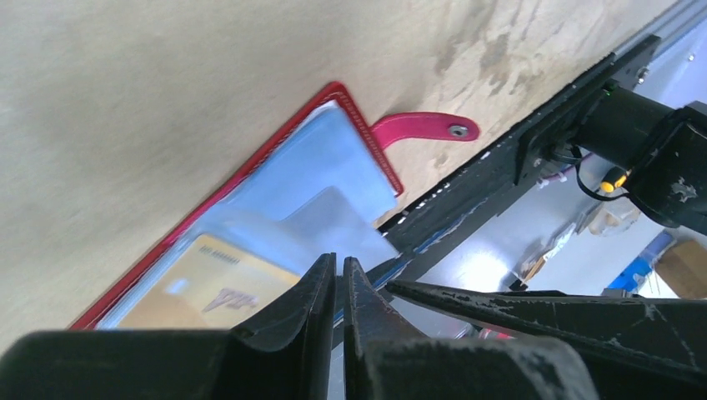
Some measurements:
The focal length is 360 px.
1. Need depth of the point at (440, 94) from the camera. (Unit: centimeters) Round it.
21 cm
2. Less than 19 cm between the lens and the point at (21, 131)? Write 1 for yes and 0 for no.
1
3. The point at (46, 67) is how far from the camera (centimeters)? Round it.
9 cm
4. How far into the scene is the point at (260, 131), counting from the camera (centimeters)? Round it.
15 cm
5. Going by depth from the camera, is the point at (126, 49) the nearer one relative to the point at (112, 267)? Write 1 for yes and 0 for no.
1
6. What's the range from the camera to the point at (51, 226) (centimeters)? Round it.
12 cm
